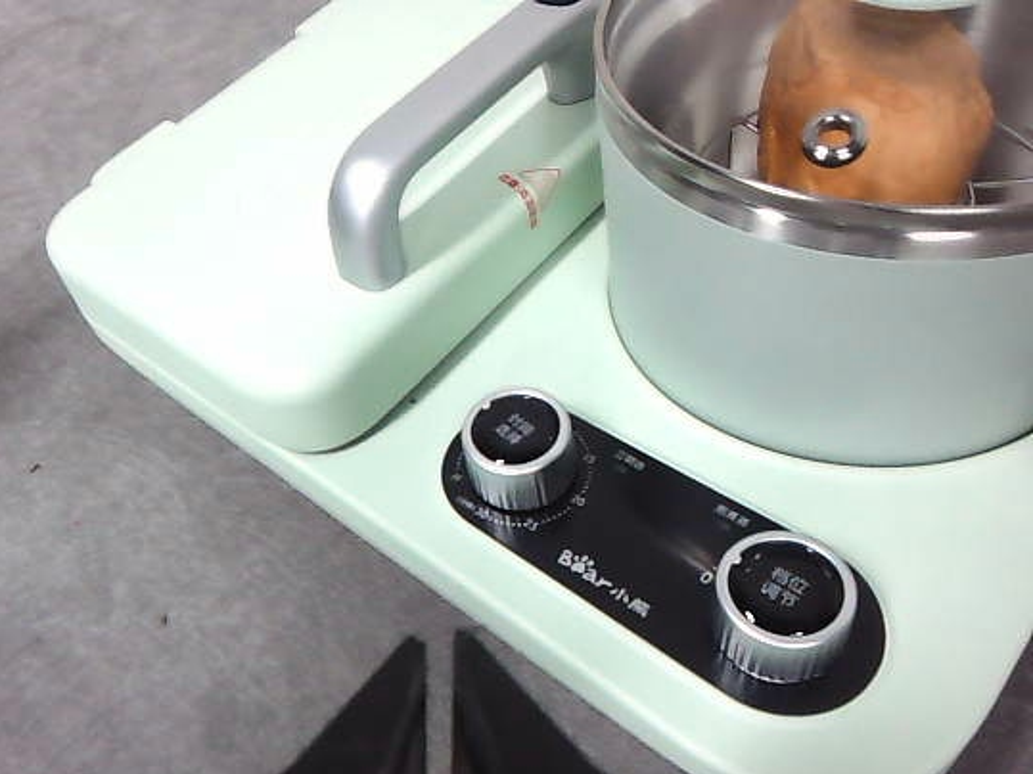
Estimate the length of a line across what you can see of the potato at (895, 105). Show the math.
Real size ≈ 6.3 cm
Endpoints: (763, 89), (994, 118)
Size in the image = √((994 − 763)² + (118 − 89)²) = 233 px
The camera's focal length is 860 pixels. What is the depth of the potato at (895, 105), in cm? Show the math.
Distance from the camera = focal length × real size ÷ size in the image = 860 × 6.3 ÷ 233 = 23.3 cm
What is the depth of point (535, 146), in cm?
30.8
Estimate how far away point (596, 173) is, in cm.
31.9
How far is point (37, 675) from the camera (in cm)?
32.6
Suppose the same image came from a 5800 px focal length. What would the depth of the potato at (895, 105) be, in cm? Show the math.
Distance from the camera = focal length × real size ÷ size in the image = 5800 × 6.3 ÷ 233 = 156.8 cm
